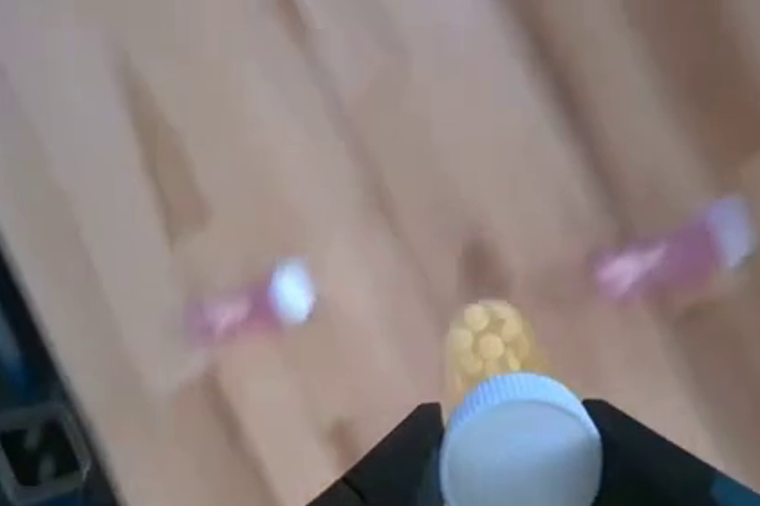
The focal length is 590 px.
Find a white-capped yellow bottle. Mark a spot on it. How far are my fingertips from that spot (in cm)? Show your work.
Where the fingertips would meet: pixel (517, 426), depth ≈ 10.9 cm
White-capped yellow bottle: pixel (524, 443), depth ≈ 9.1 cm
Ahead = object depth - fingertip depth = 9.1 - 10.9 = -1.8 cm
Right of the fingertips ≈ -0.1 cm
Down from the fingertips ≈ 0.0 cm
Distance = sqrt(ahead^2 + right^2 + down^2) = sqrt((-1.8)^2 + (-0.1)^2 + 0.0^2) = 1.8 cm
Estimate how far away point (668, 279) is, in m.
0.267
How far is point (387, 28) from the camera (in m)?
0.284
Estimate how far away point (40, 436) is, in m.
0.315
